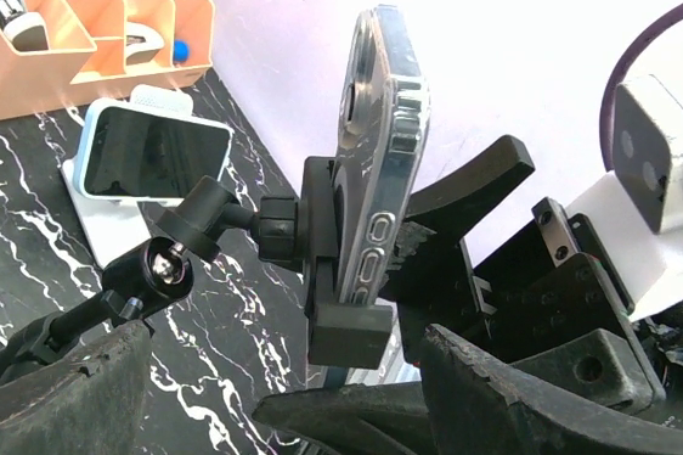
To slide the phone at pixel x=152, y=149 toward the centre of the photo, which side of it should I push, right or left?
left

Which border of the image, left or right, is nearer to the phone?
left

